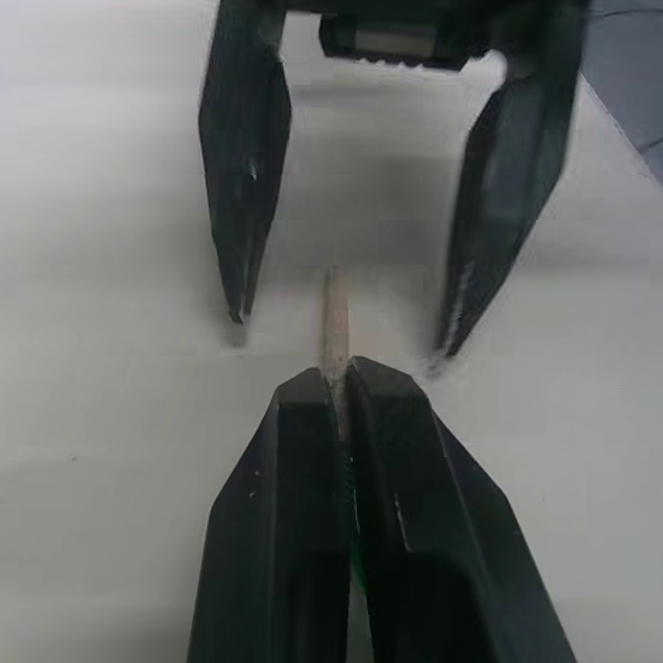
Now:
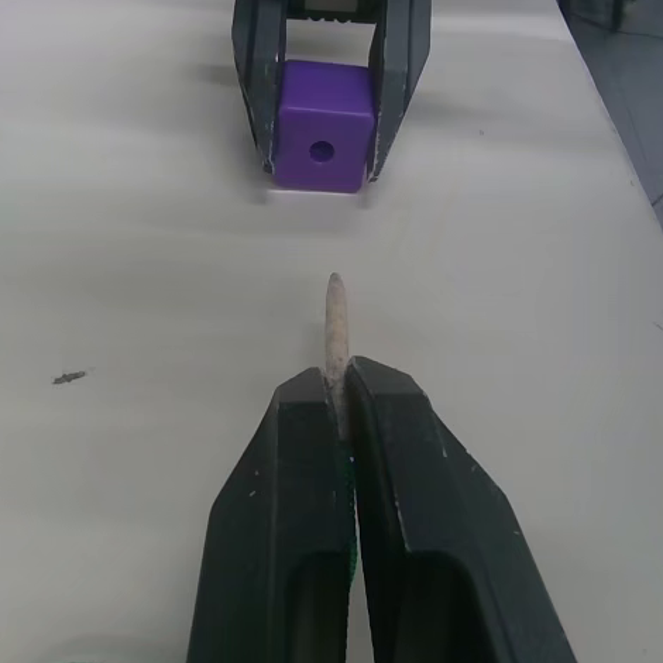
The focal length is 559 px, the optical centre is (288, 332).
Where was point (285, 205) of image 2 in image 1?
hidden
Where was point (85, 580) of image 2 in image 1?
out of view
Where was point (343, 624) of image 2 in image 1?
on the gripper
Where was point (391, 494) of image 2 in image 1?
on the gripper
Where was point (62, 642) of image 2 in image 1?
out of view
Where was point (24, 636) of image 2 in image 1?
out of view
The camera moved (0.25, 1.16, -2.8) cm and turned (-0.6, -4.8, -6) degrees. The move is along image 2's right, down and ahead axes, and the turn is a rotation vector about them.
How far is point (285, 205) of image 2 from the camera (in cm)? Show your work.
In image 1: hidden, so can't triangulate
Estimated depth ≈ 18.0 cm
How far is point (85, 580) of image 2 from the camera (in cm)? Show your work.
In image 1: out of view, so can't triangulate
Estimated depth ≈ 10.7 cm
